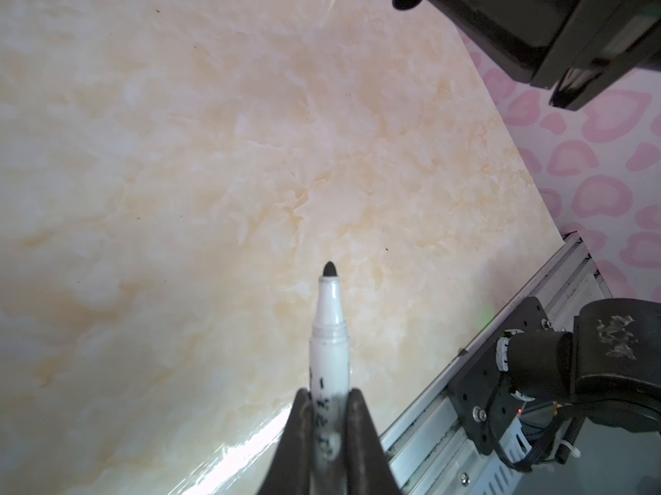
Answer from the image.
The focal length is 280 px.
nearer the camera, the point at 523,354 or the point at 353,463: the point at 353,463
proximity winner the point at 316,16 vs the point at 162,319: the point at 162,319
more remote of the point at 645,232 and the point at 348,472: the point at 645,232
